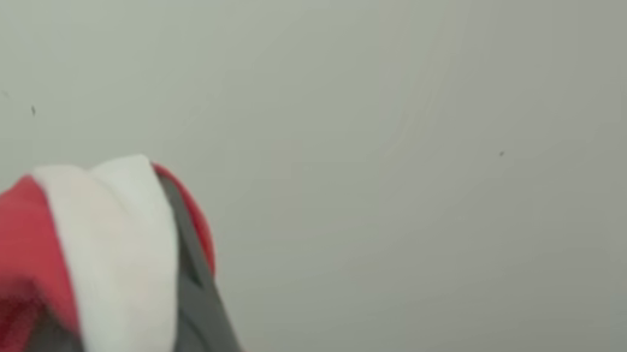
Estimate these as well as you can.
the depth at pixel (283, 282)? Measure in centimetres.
68.8 cm

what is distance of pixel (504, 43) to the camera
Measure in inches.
28.5 in

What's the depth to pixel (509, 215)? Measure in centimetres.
72.8 cm

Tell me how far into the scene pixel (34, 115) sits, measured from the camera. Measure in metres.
0.540 m

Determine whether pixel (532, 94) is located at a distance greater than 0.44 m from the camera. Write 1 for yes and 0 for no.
1

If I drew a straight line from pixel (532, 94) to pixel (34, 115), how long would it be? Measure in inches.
22.0 in

